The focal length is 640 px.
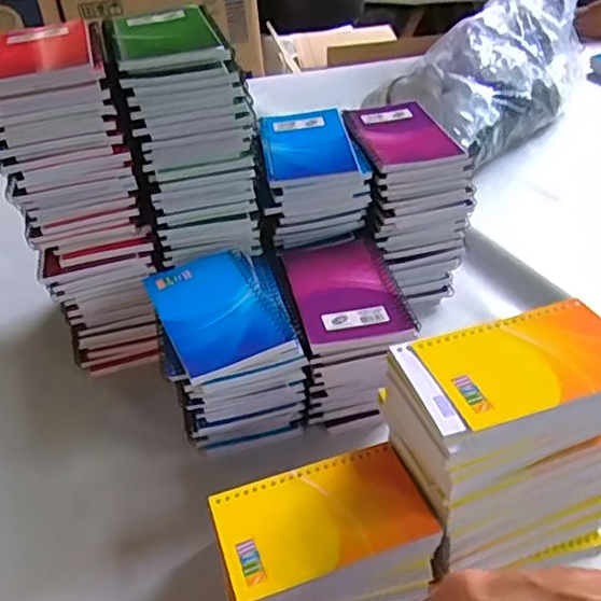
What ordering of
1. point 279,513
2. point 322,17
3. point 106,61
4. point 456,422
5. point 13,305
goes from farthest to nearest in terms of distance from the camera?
point 322,17 > point 13,305 > point 106,61 > point 279,513 > point 456,422

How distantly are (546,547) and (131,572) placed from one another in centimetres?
29.4

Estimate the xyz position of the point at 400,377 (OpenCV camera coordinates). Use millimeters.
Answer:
(63, 49, 406)

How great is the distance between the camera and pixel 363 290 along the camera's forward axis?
0.520 m

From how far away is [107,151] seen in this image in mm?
504

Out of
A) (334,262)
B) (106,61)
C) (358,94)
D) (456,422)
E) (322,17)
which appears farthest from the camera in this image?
(322,17)

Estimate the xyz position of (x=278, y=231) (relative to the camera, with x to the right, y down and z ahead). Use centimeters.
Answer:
(-2.0, -6.4, 59.4)

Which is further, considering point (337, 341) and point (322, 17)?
point (322, 17)

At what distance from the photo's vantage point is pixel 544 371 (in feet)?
1.293

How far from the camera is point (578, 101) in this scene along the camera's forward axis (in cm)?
113.2

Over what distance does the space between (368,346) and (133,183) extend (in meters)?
0.232

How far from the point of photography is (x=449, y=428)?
14.46 inches

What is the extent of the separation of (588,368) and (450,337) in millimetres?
85

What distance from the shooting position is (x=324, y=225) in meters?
0.601

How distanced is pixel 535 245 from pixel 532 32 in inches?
14.88

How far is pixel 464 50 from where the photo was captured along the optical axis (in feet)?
3.091

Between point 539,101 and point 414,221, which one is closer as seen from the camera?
point 414,221

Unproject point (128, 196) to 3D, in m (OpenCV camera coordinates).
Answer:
(-0.144, -0.087, 0.540)

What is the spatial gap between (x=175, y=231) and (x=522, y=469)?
0.341 meters

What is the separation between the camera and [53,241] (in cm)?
55.2

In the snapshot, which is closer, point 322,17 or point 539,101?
point 539,101

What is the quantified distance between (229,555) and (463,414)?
6.52 inches

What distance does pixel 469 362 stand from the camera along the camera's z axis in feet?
1.324
